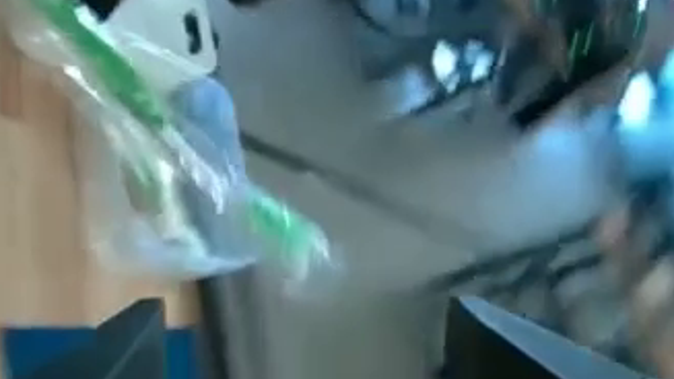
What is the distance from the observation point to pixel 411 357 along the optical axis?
9.196ft

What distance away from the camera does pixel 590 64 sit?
362.6 centimetres

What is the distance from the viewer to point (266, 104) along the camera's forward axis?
8.602 ft

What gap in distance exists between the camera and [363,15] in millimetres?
3775

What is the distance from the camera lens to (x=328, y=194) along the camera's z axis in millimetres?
2760

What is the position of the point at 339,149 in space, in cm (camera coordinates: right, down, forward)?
(-0.1, -17.5, 299.0)

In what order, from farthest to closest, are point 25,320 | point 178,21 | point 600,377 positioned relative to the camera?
point 178,21 > point 25,320 > point 600,377

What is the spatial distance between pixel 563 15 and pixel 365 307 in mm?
1974

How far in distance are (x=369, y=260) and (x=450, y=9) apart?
156.2cm

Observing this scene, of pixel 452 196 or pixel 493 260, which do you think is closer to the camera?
pixel 493 260

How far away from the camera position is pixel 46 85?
22.85 inches

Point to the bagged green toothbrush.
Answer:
(143, 130)

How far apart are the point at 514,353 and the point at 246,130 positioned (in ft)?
7.80

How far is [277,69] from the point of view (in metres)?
2.83

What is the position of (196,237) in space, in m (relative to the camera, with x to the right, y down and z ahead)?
(-0.130, 0.044, 0.608)

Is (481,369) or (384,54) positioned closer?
(481,369)

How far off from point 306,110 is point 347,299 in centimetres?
84.2

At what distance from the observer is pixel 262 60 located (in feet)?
9.04
